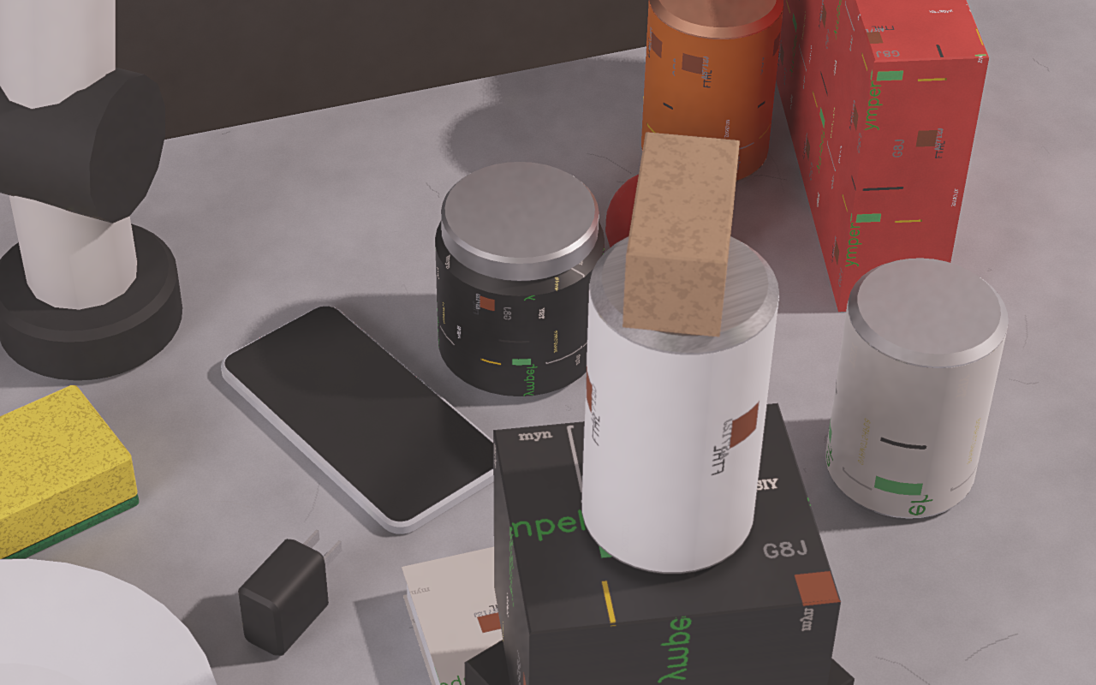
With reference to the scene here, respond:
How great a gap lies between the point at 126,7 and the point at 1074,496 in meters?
0.812

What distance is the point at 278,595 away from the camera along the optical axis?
37.44 inches

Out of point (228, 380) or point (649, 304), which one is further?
point (228, 380)

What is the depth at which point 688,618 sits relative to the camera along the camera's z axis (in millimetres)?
791

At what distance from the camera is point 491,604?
970 mm

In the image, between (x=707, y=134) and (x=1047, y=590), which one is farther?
(x=707, y=134)

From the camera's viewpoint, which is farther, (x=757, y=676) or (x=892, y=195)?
(x=892, y=195)

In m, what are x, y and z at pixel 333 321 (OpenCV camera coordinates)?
(-0.113, -0.011, 1.126)

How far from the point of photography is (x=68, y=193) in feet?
3.341

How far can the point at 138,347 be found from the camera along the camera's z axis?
109.7cm

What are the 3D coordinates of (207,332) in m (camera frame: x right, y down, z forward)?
(-0.180, -0.005, 1.130)

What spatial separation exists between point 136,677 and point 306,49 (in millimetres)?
765

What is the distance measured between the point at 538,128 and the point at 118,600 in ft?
1.396

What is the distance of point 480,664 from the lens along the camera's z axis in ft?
2.944

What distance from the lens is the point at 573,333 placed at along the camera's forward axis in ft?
3.520

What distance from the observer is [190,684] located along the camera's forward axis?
936mm

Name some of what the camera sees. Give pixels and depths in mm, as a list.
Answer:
- jar (516, 277): 1039 mm

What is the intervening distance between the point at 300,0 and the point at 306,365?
0.559 m
